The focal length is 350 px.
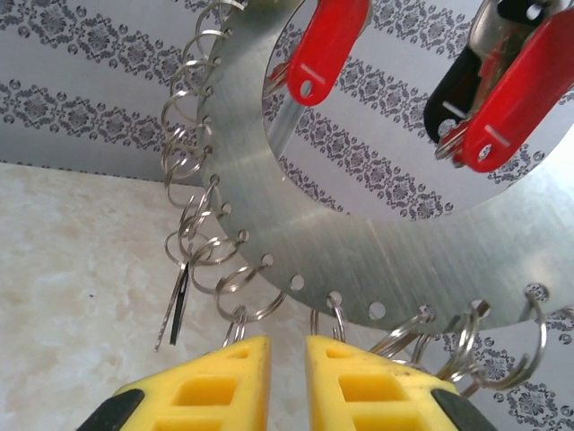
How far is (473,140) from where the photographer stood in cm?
10.8

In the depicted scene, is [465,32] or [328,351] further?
[465,32]

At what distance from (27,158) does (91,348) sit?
412 millimetres

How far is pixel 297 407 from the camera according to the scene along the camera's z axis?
1.300 ft

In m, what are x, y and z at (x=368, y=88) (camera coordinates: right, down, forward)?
(0.166, -0.268, 0.722)

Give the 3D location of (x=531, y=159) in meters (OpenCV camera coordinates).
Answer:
(0.367, -0.090, 0.525)

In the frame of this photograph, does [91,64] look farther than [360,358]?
Yes

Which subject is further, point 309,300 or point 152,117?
point 152,117

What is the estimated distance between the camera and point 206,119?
12.2 centimetres

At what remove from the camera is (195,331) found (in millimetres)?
419

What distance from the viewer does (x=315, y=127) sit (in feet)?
2.66

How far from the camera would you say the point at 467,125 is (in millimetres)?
113

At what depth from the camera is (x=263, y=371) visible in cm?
7.6

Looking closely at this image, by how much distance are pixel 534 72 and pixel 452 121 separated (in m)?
0.03

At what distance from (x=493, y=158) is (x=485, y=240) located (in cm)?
4.6

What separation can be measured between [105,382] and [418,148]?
59.1 cm

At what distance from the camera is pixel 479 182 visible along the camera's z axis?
57.3 cm

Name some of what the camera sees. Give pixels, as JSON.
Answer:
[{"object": "slim key", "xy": [179, 306]}]
